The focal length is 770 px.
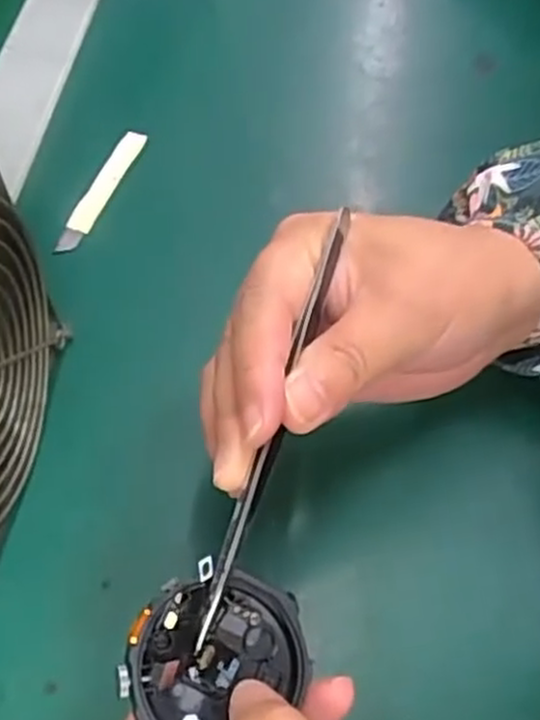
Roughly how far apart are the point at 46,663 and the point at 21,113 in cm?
27.9

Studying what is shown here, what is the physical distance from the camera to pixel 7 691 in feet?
0.82

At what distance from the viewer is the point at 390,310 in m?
0.23

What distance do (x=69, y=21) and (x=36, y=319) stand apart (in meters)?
0.25

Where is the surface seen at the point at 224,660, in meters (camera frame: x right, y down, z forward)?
(-0.012, 0.083, 0.205)

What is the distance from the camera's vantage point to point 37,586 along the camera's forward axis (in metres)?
0.27

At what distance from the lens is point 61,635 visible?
10.23 inches

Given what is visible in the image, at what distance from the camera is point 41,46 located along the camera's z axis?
0.44 m

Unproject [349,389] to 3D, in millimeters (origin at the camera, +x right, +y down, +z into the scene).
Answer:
(23, 9, 218)

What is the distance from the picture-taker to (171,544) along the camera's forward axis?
0.29 meters

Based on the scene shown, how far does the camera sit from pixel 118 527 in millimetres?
286

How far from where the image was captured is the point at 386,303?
0.23 m

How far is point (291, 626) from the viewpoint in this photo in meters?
0.21

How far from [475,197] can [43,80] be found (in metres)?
0.26

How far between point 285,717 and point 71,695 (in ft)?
0.35

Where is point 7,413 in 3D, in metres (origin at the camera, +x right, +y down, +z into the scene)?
(-0.092, 0.020, 0.268)
